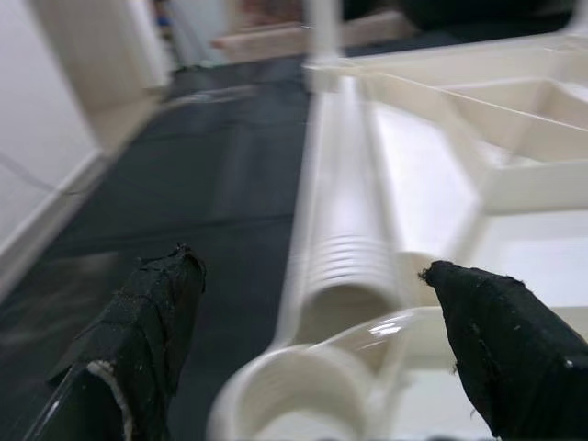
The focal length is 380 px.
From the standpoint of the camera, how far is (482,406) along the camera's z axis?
0.260 ft

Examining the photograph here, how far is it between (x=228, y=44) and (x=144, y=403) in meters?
1.135

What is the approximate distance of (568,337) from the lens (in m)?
0.063

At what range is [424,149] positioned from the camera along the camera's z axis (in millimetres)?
321

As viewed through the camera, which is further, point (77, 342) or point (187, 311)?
point (187, 311)

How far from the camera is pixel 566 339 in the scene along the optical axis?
6.3 centimetres

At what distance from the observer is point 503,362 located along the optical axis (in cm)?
7.2

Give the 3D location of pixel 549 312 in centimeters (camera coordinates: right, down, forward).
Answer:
(4.7, 1.7, 6.9)

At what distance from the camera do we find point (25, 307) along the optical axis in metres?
0.238

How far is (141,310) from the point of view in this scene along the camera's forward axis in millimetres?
68

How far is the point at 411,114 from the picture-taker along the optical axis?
38.1 centimetres

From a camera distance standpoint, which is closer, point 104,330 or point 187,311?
point 104,330

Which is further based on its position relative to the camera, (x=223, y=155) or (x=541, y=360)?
(x=223, y=155)

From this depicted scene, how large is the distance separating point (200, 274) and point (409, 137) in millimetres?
287

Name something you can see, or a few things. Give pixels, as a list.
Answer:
- empty corner socket [294, 404]

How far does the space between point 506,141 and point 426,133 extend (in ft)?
0.216

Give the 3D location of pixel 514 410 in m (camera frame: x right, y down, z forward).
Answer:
(0.040, 0.034, 0.069)
